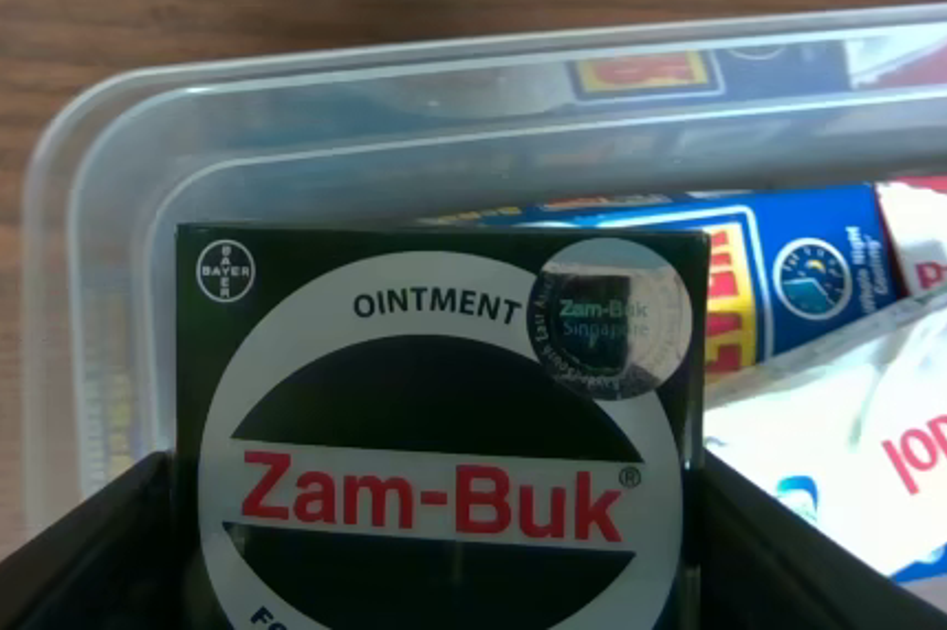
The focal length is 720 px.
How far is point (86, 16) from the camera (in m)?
0.209
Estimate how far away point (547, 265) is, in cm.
8.1
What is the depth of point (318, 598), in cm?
8.0
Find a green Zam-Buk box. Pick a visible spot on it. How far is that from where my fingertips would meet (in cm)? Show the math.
Where the fingertips would meet: pixel (400, 489), depth ≈ 9.5 cm
Green Zam-Buk box: pixel (439, 377), depth ≈ 8.0 cm
Ahead = object depth - fingertip depth = 8.0 - 9.5 = -1.5 cm
Right of the fingertips ≈ 0.4 cm
Down from the fingertips ≈ -1.8 cm
Total distance = sqrt(ahead^2 + right^2 + down^2) = sqrt((-1.5)^2 + 0.4^2 + (-1.8)^2) = 2.4 cm
